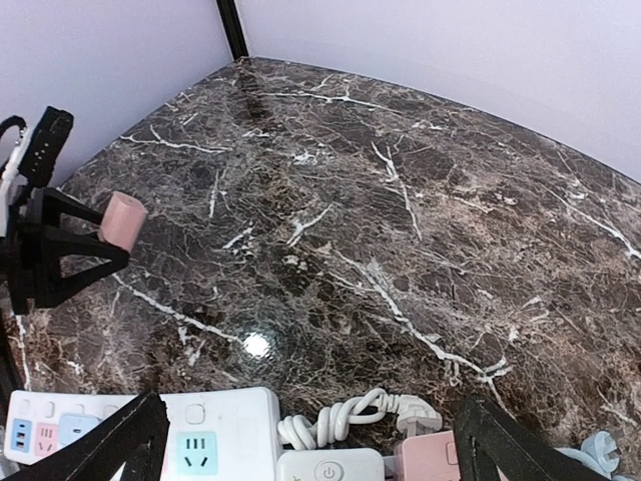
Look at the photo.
Question: wrist camera: gripper needs up or down to point at the pink block at [431, 463]?
Answer: down

Question: Sideways, where's the pink block at [431, 463] compared to the fingertips?
Answer: right: 61 mm

Question: how far ahead of the gripper tips is the small white switch block at [331, 468] along its axis
Answer: ~23 mm

Question: Need the left-right offset of the small white switch block at [331, 468] wrt the fingertips.
Answer: right: 10 mm

